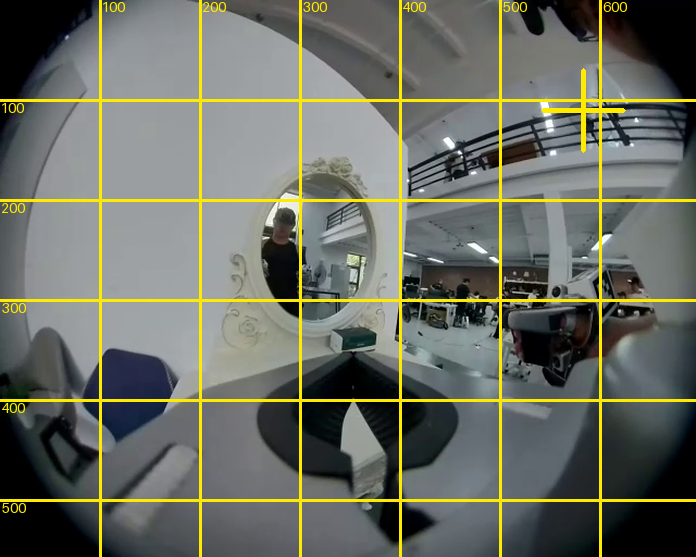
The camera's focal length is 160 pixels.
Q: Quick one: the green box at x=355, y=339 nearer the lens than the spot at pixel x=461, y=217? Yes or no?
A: Yes
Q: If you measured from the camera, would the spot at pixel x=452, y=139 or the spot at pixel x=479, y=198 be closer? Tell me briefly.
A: Looks like the spot at pixel x=479, y=198.
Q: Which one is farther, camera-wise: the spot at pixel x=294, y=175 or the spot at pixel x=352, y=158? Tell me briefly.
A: That would be the spot at pixel x=352, y=158.
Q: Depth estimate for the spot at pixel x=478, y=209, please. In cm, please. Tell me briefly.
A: 191.1 cm.
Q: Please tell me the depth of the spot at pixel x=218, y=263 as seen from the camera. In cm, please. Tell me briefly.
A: 41.3 cm from the camera.
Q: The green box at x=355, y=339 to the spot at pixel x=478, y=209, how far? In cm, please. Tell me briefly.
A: About 255.5 cm apart.
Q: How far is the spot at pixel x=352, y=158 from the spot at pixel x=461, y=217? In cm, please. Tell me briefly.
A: It's about 306.7 cm.
